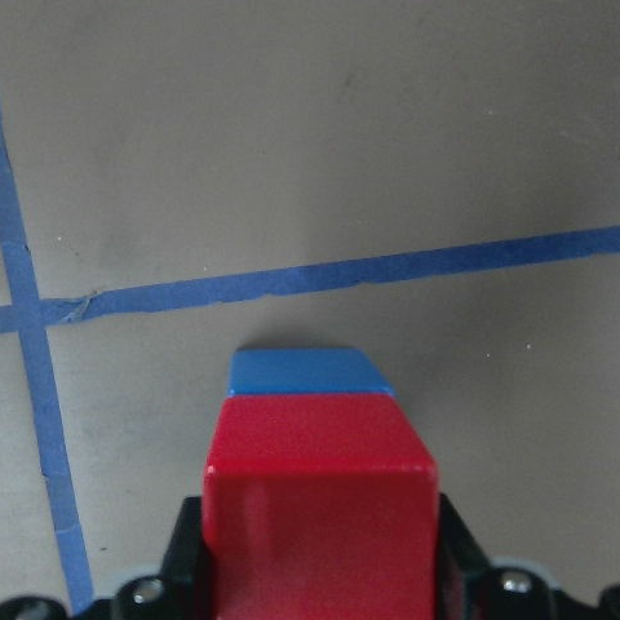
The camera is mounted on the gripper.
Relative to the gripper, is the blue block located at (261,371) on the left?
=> Yes.
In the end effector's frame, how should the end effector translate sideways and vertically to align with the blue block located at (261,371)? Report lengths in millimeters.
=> 14 millimeters left and 34 millimeters up.
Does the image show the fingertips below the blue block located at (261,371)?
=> Yes.
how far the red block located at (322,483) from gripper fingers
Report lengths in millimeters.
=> 34 millimeters.
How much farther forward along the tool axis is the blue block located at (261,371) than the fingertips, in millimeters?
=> 38 millimeters.
